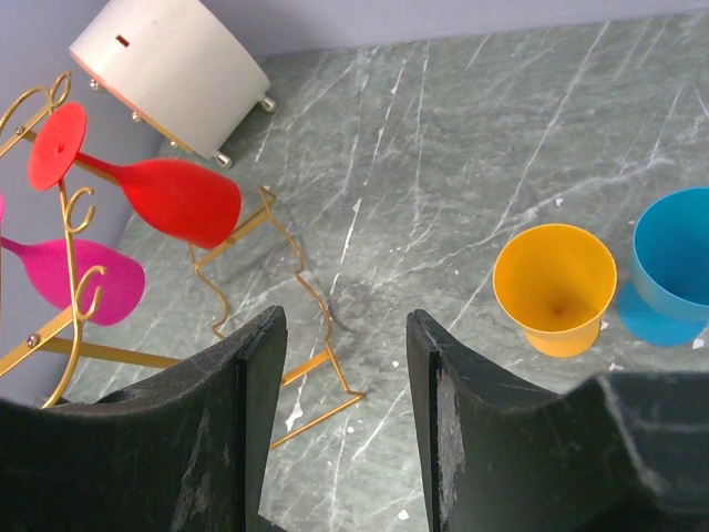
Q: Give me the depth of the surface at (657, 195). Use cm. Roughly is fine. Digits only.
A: 45
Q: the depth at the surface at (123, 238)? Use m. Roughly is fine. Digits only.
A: 0.83
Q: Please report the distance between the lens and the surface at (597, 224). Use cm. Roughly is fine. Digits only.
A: 47
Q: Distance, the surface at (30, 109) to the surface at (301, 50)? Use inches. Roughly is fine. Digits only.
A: 18
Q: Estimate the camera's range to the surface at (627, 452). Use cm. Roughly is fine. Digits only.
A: 3
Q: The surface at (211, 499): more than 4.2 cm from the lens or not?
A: yes
